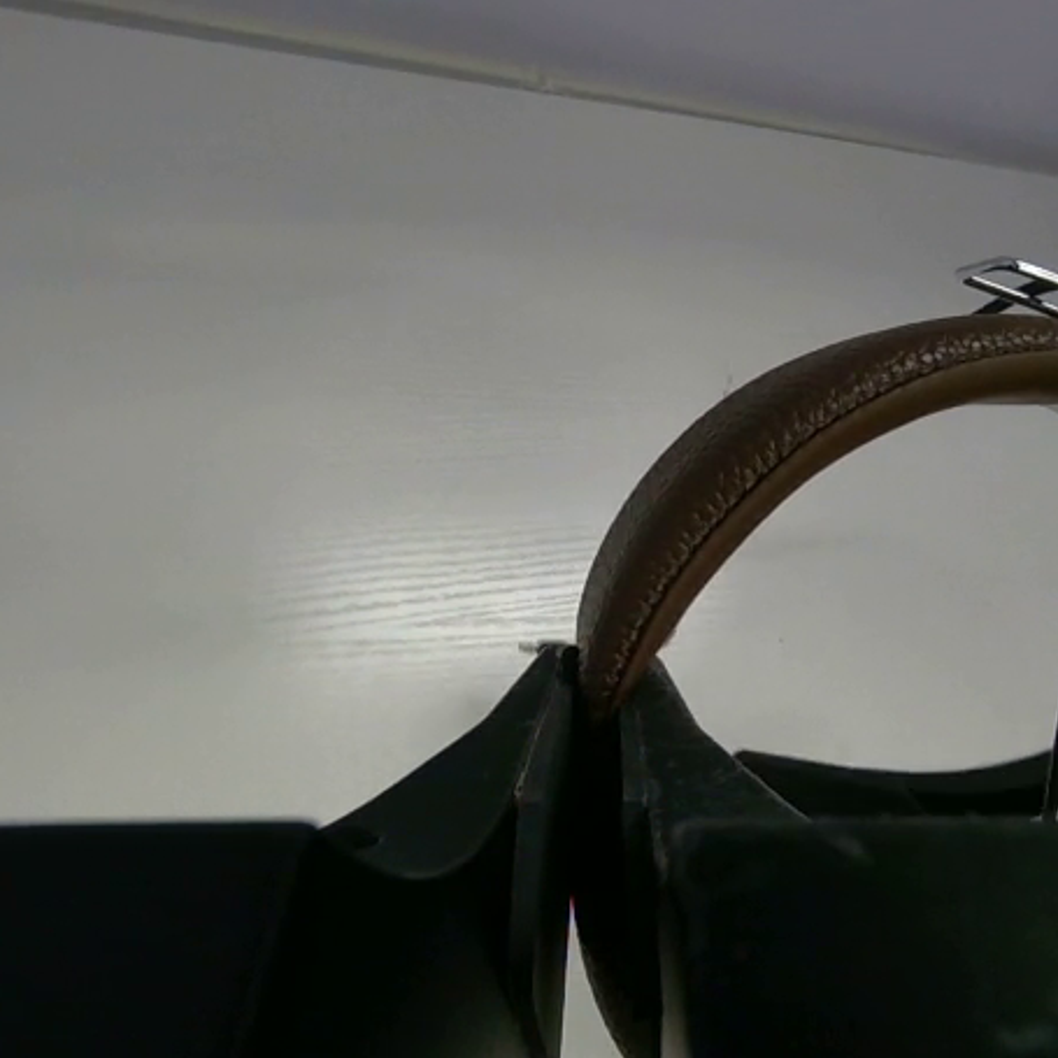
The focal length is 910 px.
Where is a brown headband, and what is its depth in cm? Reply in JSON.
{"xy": [812, 410], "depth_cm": 12.6}
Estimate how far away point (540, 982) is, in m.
0.08
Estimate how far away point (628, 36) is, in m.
0.53
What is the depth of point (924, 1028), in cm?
3.0
